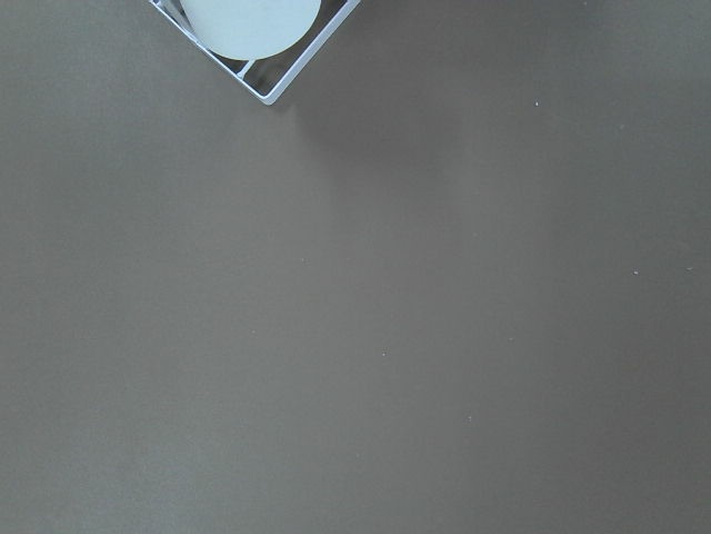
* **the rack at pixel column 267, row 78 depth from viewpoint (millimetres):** 364
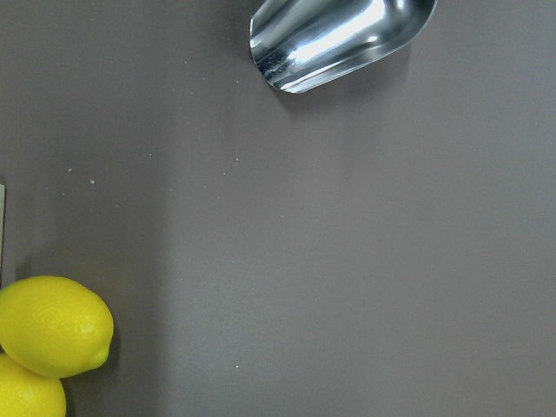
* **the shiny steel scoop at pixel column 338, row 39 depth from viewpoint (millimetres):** 312
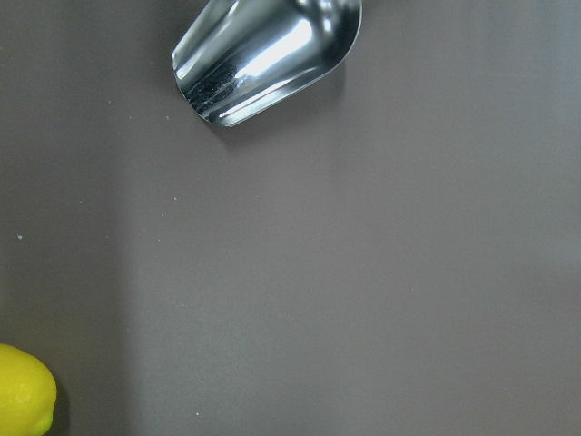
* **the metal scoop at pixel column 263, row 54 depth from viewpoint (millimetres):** 313
